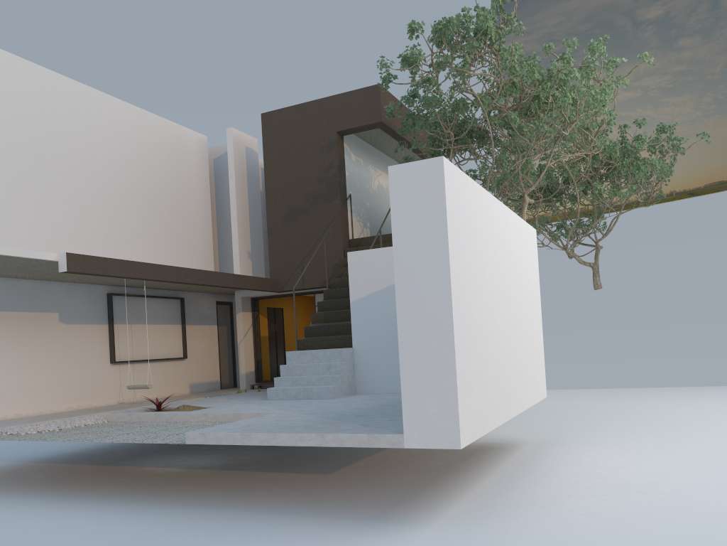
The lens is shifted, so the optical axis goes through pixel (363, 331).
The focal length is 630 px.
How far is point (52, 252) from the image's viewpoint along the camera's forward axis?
10483 millimetres

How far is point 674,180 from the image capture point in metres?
19.8

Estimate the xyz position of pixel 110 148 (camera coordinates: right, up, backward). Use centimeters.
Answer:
(-475, 343, -1175)

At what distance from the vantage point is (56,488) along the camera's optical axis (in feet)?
25.0

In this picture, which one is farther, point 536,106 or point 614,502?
point 536,106

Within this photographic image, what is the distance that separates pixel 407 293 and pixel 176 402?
7.07 metres

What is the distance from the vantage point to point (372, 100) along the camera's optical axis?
12.1 m

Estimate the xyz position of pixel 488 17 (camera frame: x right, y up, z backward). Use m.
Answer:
(1.62, 4.06, -8.09)

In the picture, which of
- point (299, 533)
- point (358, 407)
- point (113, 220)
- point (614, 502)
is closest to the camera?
point (299, 533)

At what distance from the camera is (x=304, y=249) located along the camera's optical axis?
12740 millimetres

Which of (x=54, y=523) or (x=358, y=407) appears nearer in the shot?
(x=54, y=523)

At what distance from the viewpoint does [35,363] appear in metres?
10.1

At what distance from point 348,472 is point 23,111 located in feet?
26.0

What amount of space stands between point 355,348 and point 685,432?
4.97 m

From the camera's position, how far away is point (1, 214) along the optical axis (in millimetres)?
9700

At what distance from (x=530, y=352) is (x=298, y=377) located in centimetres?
361

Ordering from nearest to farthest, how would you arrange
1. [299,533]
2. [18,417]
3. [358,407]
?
[299,533] < [358,407] < [18,417]

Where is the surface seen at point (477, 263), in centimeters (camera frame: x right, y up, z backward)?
(106, 64, -582)

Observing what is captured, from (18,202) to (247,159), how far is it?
5.52 metres

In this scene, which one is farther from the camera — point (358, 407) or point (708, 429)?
point (708, 429)

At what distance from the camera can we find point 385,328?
9.67 meters

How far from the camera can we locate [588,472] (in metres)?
6.79

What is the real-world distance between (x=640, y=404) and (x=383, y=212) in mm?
6853
